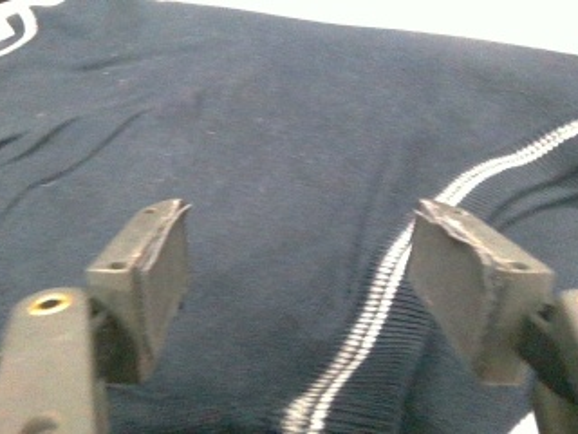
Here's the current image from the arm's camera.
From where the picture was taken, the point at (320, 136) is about 21.5 cm away.
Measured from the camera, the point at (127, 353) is 7.3 cm away.
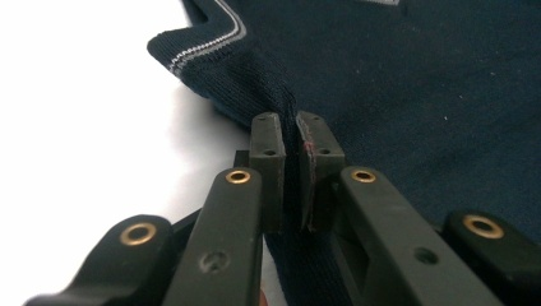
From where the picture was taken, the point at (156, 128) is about 15.9 cm away.
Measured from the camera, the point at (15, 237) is 11.5 cm away.
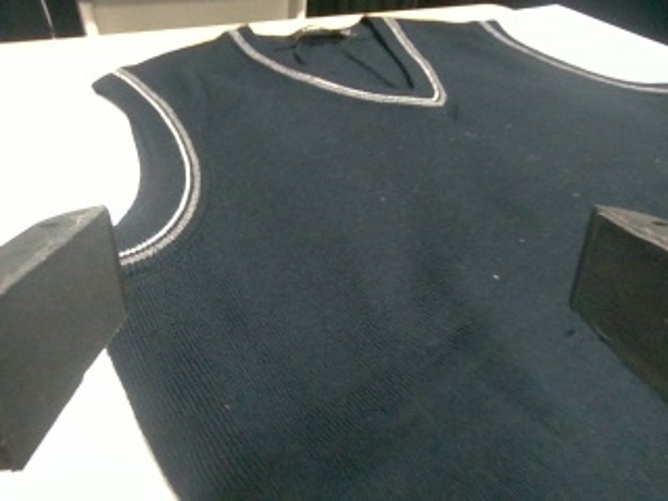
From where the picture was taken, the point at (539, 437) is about 13.8 cm away.
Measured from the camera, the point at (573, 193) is 24.7 cm away.
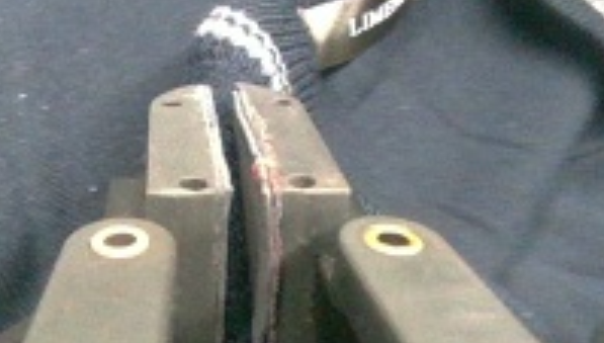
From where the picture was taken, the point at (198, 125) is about 10.5 cm away.
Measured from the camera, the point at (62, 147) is 15.6 cm away.
